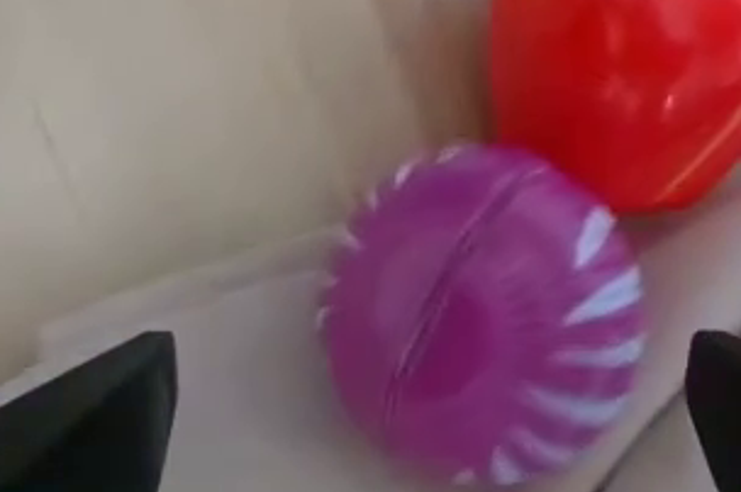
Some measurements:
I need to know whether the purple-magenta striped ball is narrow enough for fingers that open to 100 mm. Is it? yes
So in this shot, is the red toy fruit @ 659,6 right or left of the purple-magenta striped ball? right
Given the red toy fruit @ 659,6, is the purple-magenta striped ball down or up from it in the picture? down
